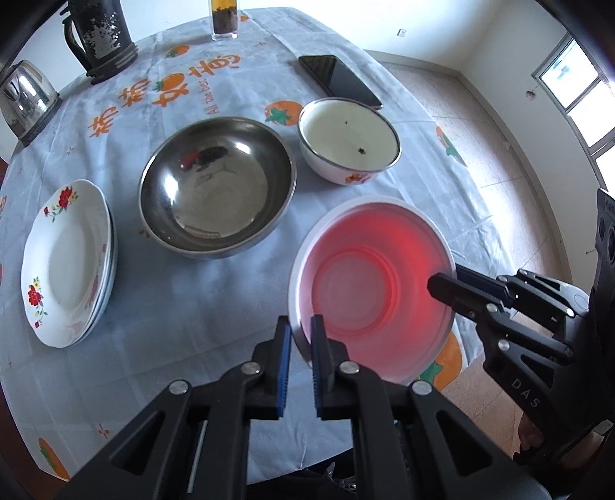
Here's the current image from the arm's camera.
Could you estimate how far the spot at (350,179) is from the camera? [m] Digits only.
0.21
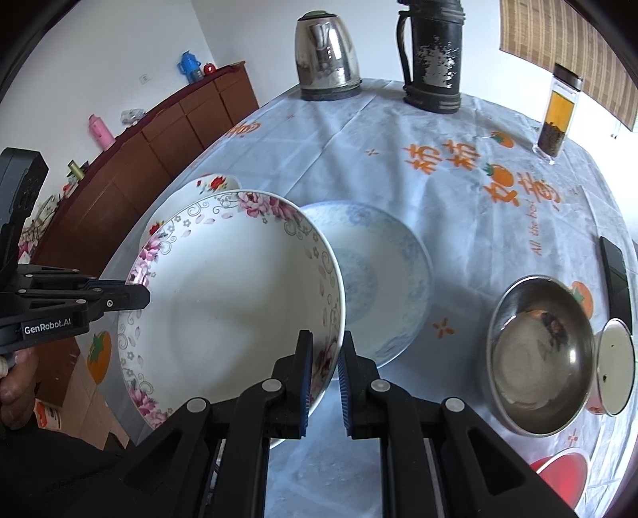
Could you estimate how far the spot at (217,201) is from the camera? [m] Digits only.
0.16
